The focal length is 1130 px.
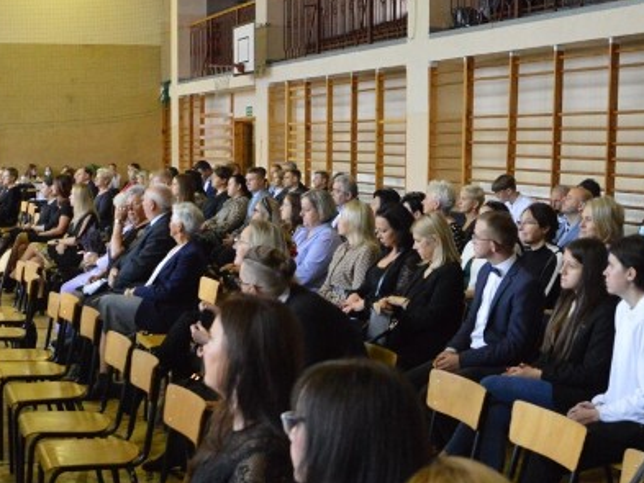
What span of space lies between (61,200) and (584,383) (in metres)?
8.63

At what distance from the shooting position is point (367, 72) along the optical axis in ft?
48.0

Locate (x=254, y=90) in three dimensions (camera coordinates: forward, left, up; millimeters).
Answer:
(18208, 1090, 2418)

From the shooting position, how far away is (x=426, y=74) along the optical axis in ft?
42.2

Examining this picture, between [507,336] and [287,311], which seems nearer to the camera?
[287,311]

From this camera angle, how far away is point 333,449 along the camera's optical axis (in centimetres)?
226

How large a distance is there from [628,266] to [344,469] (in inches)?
101

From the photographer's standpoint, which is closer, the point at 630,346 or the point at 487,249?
the point at 630,346

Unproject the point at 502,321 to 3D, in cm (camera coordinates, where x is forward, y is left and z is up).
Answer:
(566, -88, -40)

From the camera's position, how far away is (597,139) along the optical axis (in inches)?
437

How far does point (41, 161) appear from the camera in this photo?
2228cm

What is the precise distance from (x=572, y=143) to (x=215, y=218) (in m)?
3.48

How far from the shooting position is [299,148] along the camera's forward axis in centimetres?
1656

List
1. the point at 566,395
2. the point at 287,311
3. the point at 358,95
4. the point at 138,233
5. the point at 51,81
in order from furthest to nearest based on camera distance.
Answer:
the point at 51,81 → the point at 358,95 → the point at 138,233 → the point at 566,395 → the point at 287,311

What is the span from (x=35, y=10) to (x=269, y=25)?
7199mm

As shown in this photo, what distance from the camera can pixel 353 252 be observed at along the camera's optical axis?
7490mm

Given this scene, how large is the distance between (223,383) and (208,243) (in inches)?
218

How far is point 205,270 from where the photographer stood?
25.1 ft

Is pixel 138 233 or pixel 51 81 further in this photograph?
pixel 51 81

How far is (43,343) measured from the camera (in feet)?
29.7

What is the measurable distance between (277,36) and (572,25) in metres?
7.30

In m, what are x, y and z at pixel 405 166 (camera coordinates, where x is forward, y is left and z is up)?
(13.62, -0.98, 0.89)

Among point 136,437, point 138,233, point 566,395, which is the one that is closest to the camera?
point 566,395
